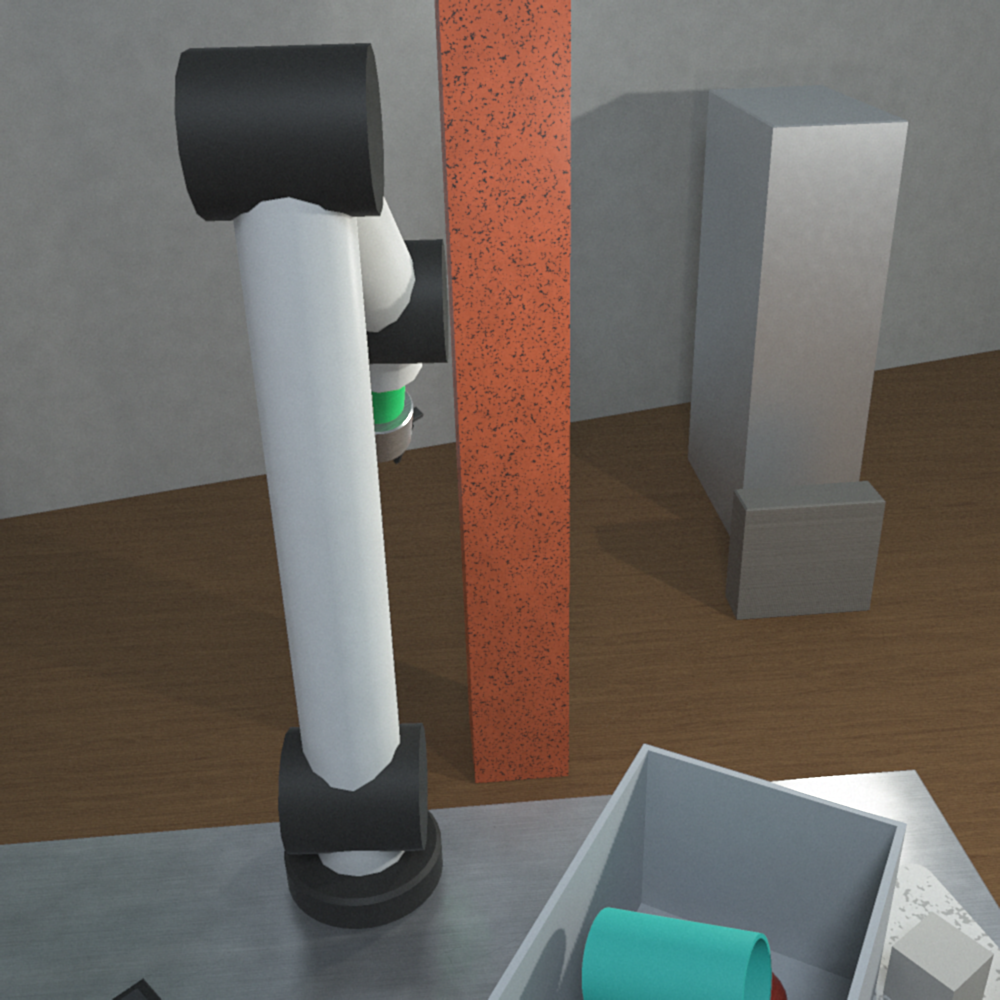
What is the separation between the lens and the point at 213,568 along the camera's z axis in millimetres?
2970

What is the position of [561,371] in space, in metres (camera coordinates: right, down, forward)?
(0.099, -0.208, 1.827)

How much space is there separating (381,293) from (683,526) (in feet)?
7.602

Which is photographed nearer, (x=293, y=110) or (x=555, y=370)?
(x=293, y=110)

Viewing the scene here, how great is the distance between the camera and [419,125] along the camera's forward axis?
3.155 m

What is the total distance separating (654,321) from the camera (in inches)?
144.99

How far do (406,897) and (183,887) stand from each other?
0.206 meters

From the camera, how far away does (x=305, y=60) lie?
0.681m

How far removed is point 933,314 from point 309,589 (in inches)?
146.30

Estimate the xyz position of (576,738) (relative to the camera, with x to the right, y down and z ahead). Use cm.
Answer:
(15.8, 49.2, 233.0)

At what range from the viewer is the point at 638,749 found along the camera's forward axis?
2.295m

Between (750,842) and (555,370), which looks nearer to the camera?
(750,842)

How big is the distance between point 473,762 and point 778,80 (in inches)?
92.39

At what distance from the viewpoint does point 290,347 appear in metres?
0.746

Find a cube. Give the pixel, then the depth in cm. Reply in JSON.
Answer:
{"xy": [937, 964], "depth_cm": 84.1}

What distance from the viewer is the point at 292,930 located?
95.1 centimetres

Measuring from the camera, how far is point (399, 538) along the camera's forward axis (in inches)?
121.47
